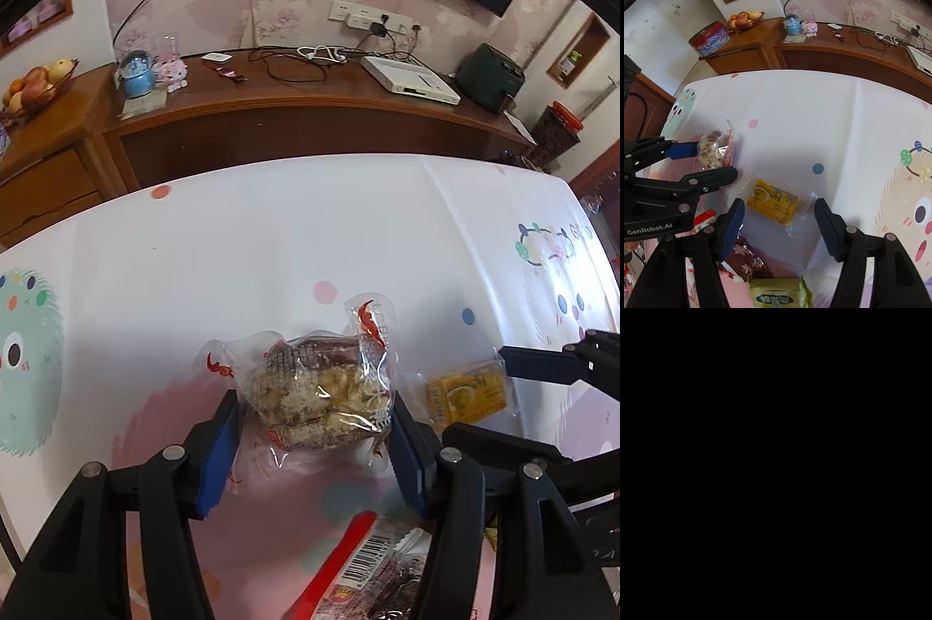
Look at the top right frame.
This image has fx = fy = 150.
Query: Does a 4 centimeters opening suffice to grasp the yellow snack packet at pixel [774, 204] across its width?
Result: yep
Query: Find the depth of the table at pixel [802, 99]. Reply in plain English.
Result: 15.1 centimeters, roughly.
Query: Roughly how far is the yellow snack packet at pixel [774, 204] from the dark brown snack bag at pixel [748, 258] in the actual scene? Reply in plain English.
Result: Looks like 6.1 centimeters.
